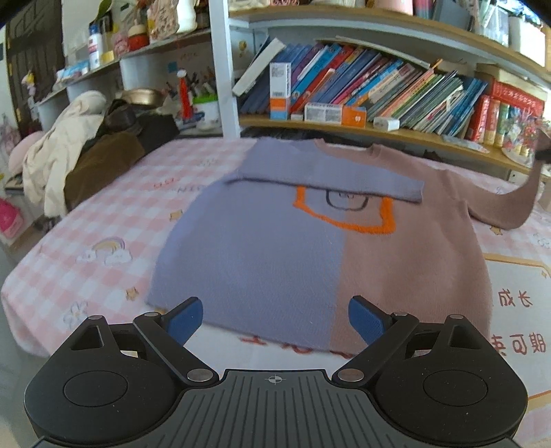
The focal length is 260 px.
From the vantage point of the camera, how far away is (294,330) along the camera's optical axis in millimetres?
199

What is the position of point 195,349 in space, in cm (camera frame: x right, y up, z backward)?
(-6.7, -9.3, -19.3)

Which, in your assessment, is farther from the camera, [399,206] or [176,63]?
[176,63]

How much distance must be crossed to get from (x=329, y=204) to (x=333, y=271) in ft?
0.44

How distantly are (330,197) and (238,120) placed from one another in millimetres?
391

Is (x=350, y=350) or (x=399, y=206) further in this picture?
(x=399, y=206)

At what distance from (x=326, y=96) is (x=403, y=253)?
0.48 m

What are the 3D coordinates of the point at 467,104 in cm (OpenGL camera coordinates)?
(47.6, 33.0, -44.4)

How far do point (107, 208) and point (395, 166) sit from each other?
1.734ft

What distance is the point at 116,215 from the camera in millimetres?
361

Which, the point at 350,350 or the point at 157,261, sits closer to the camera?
the point at 350,350

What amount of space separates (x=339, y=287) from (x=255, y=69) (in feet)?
1.67

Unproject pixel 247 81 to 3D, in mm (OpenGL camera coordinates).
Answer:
(-66, 352, -503)

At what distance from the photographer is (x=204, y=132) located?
0.69 m

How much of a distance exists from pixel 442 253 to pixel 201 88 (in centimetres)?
78.3

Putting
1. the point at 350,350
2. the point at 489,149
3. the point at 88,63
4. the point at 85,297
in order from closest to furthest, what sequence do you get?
the point at 350,350 → the point at 85,297 → the point at 489,149 → the point at 88,63

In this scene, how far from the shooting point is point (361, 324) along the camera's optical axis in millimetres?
116

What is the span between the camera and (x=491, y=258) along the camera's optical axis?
0.820 ft

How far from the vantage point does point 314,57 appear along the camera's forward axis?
501 millimetres

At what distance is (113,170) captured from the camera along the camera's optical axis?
1.507 feet

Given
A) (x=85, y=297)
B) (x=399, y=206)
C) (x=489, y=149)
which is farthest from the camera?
(x=489, y=149)

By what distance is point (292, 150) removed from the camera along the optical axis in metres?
0.47

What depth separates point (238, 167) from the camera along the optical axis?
16.73 inches
